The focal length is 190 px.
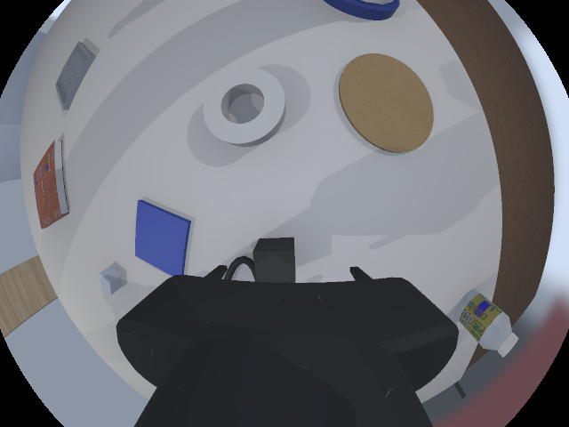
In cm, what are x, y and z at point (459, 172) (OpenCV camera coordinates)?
(18.0, -4.3, 13.5)

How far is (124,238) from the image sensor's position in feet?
0.545

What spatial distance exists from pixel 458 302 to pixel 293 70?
344 mm

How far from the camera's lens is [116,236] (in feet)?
0.546

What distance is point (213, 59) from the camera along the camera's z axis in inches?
4.91

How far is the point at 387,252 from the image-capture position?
0.511 feet

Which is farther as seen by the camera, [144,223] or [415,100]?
[144,223]

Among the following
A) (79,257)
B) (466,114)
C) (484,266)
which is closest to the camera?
(466,114)

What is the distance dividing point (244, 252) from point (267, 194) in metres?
0.054

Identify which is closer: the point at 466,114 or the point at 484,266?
the point at 466,114

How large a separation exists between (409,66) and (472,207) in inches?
6.54

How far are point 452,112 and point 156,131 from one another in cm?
29.6

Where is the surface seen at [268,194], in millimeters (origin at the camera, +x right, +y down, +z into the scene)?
(-13, -15, 149)

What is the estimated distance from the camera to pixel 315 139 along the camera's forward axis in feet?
0.455

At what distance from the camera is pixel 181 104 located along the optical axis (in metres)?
0.135

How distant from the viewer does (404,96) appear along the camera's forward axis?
122mm

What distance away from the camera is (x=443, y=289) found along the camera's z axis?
0.538 feet
